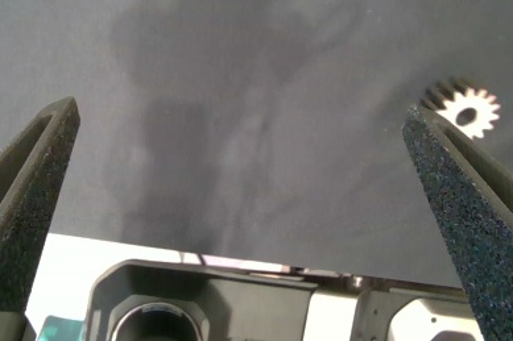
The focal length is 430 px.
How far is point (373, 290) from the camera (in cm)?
47.9
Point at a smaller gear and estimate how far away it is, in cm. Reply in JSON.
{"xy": [462, 103], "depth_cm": 28.6}
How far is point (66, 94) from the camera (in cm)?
31.3
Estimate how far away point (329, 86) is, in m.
0.31
